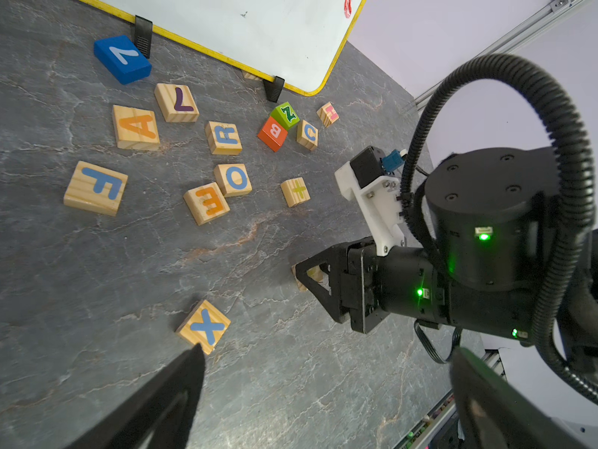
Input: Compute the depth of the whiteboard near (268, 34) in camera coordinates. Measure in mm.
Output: 303 mm
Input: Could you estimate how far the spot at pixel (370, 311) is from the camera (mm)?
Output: 206 mm
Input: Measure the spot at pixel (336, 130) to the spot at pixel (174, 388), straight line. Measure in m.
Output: 0.433 m
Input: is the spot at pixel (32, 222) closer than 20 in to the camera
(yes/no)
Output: Yes
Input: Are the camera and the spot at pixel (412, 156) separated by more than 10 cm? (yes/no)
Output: Yes
